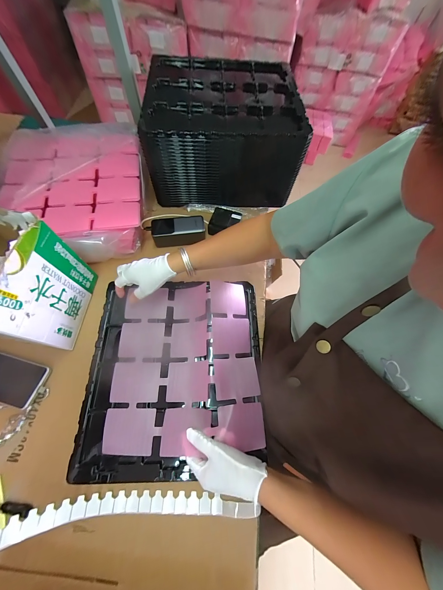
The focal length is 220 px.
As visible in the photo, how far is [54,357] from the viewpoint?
44.5cm

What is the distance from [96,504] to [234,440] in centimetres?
24.3

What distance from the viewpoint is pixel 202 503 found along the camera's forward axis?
368mm

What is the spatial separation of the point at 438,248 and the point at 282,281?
80.3cm

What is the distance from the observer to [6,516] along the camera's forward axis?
34.4 centimetres

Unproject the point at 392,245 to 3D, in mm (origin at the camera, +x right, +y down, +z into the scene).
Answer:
(162, -47, 204)

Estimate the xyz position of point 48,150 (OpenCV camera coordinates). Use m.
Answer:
(-0.440, -0.367, 0.551)

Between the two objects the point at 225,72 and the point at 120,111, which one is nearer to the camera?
the point at 225,72

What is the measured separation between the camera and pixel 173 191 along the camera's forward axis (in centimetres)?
58.4

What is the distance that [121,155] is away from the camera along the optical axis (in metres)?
0.552

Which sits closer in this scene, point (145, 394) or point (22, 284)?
point (22, 284)

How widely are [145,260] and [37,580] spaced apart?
53.2 cm

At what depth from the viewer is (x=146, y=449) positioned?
37.7 centimetres

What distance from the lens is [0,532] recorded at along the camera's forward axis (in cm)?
28.0

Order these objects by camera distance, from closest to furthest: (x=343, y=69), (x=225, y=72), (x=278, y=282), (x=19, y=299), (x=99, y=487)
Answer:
(x=19, y=299), (x=99, y=487), (x=225, y=72), (x=278, y=282), (x=343, y=69)

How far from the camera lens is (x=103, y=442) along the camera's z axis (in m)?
0.381

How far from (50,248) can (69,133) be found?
0.417 metres

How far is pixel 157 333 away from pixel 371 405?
37.9 cm

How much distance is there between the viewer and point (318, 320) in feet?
0.922

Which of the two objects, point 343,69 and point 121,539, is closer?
point 121,539

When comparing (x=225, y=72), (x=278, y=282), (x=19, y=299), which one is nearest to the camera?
(x=19, y=299)

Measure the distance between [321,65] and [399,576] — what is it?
2.814 meters

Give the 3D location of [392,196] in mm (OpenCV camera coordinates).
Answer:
(160, -92, 202)
